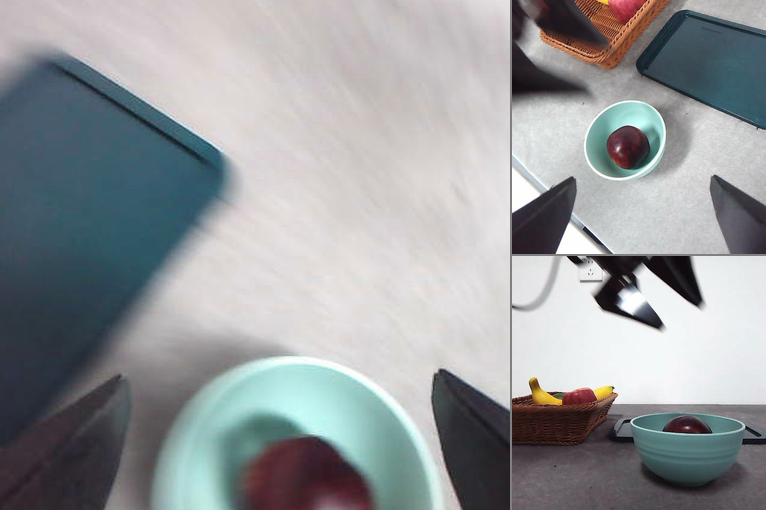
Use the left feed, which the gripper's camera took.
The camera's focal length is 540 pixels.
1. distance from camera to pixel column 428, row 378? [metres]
0.321 m
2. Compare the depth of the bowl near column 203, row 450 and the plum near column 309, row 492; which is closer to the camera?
The plum
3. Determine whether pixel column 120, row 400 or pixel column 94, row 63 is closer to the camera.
Pixel column 120, row 400
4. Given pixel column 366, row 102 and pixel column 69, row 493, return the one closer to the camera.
Pixel column 69, row 493
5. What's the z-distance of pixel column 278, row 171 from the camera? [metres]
0.372 m
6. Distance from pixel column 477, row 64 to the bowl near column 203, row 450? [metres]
0.370 m
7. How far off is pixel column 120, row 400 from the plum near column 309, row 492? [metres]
0.145 m
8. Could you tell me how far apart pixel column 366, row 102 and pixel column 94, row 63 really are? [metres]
0.198 m
